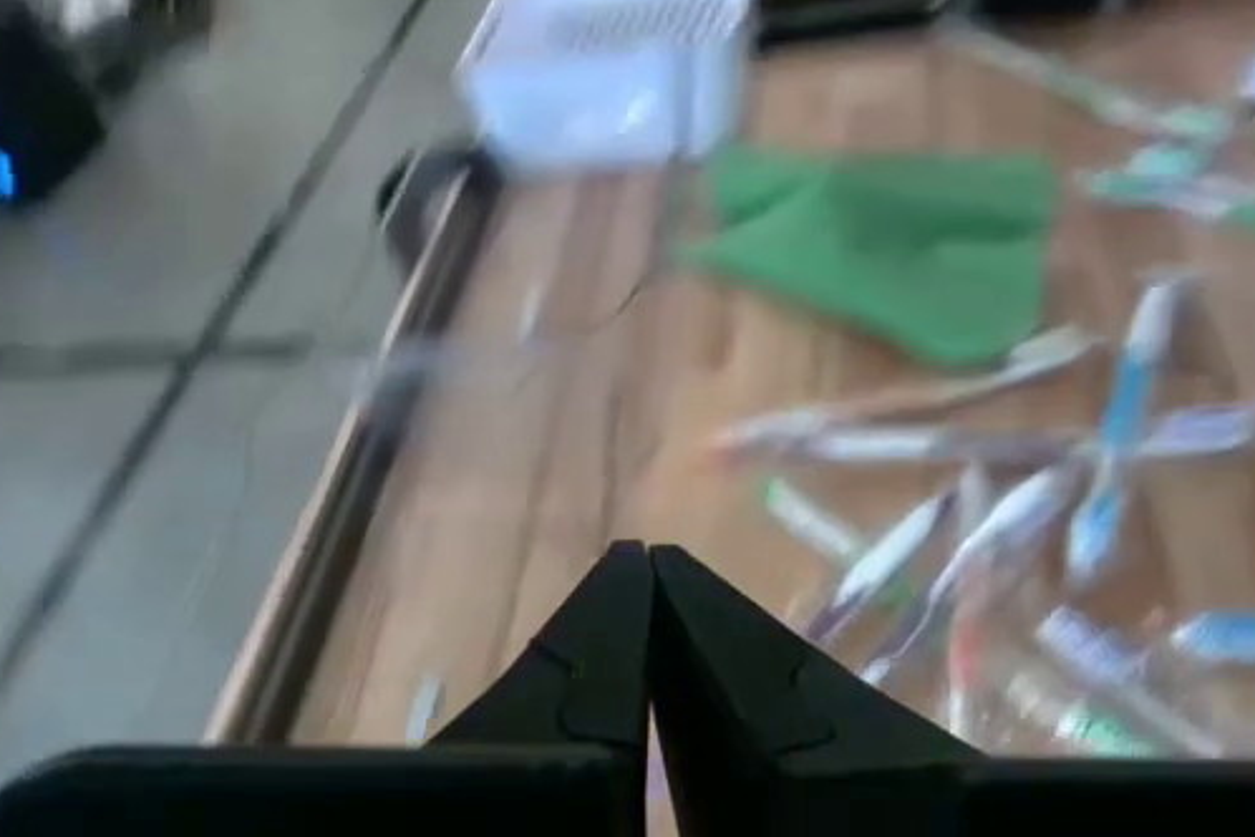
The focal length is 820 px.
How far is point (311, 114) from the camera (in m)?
2.97
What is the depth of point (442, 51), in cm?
300.0
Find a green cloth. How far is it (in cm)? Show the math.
Pixel: (895, 243)
Edge pixels: (681, 253), (1044, 263)
Apparent size = √((1044 − 681)² + (263 − 253)²) = 363 px
Real size ≈ 20.2 cm
Distance from the camera = focal length × real size ÷ apparent size = 820 × 20.2 ÷ 363 = 45.6 cm
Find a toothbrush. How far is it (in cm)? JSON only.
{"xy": [1097, 523], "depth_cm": 33.7}
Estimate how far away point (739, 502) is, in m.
0.40
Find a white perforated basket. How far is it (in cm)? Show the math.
Pixel: (603, 71)
Edge pixels: (459, 83), (744, 83)
Apparent size = 744 − 459 = 285 px
Real size ≈ 19.4 cm
Distance from the camera = focal length × real size ÷ apparent size = 820 × 19.4 ÷ 285 = 55.8 cm
